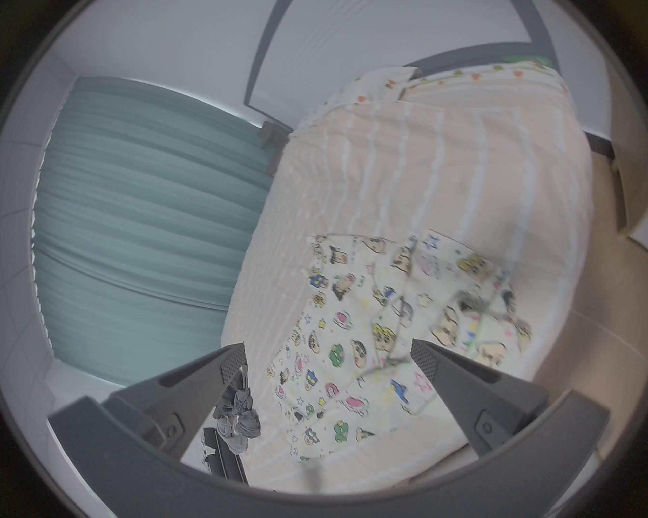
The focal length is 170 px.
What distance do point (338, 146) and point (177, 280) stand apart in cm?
173.2

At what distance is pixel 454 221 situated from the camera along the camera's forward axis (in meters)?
0.221

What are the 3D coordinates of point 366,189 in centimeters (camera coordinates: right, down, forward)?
(9.7, -15.8, 37.5)

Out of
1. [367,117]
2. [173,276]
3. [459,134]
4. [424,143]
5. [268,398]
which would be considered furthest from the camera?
[173,276]

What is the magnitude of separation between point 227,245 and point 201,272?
0.366 m

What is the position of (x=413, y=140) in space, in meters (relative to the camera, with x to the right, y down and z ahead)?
(0.176, -0.233, 0.278)

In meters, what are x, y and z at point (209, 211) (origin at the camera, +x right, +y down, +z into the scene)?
(-0.985, -0.416, 1.316)

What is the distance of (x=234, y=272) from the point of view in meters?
1.590

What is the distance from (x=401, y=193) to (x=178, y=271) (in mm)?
1799

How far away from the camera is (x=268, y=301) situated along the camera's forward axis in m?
0.701

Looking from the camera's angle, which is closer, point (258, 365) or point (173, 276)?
point (258, 365)

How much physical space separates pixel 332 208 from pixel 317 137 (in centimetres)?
23.4

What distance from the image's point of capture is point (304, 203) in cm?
61.9

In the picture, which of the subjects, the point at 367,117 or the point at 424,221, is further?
the point at 367,117

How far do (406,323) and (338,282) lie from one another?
170 millimetres

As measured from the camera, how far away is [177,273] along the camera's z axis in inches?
51.45

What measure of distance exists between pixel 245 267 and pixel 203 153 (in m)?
1.051

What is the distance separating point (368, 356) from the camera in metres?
0.271

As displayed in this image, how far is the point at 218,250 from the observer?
1455mm

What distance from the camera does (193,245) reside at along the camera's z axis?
132.5cm

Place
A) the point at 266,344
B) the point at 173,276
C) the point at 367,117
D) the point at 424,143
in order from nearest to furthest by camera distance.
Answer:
the point at 424,143 → the point at 367,117 → the point at 266,344 → the point at 173,276

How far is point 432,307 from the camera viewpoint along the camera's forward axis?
0.211m

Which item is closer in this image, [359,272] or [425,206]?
[425,206]
